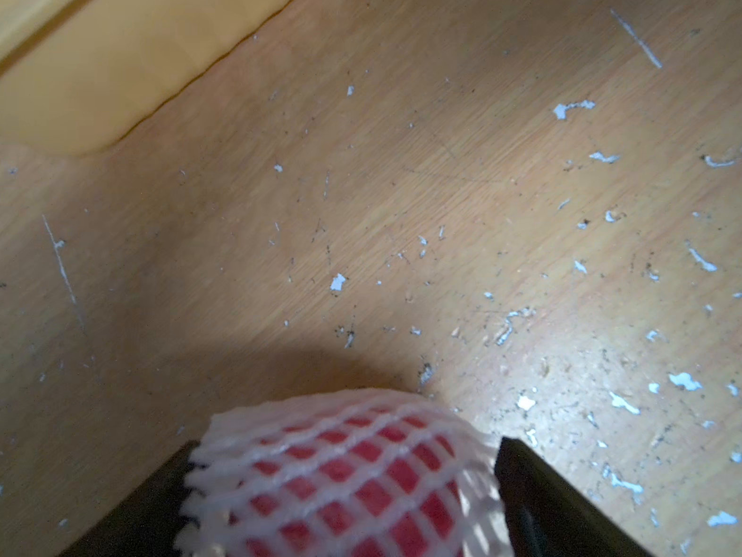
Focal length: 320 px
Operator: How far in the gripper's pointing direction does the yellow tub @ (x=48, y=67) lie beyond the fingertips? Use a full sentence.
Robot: Depth-wise, along the approach, the yellow tub @ (x=48, y=67) lies in front of the fingers by 0.060 metres.
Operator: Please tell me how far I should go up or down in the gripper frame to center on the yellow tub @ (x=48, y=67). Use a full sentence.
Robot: The gripper's vertical error to the yellow tub @ (x=48, y=67), expressed in its own frame, is 0.098 metres up.
